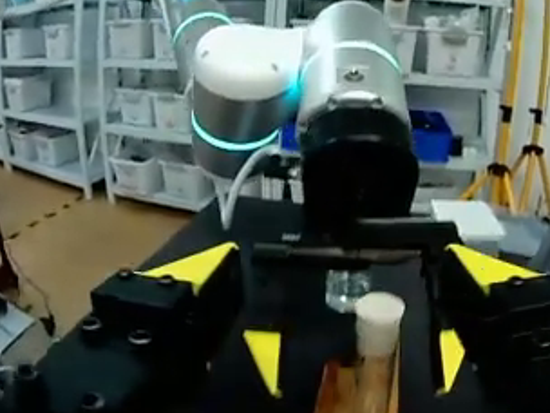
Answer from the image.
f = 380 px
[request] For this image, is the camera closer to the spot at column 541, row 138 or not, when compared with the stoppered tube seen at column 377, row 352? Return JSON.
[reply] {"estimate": false}
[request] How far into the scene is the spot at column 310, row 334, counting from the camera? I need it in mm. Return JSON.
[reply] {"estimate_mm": 446}
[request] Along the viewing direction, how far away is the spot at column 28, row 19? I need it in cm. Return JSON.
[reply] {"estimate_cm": 270.6}
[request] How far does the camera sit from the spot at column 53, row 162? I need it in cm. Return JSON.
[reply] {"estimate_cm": 270.5}
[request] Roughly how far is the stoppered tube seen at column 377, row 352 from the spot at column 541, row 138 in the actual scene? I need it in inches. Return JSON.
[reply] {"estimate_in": 98.8}
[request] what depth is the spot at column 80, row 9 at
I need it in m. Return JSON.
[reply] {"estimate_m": 2.015}
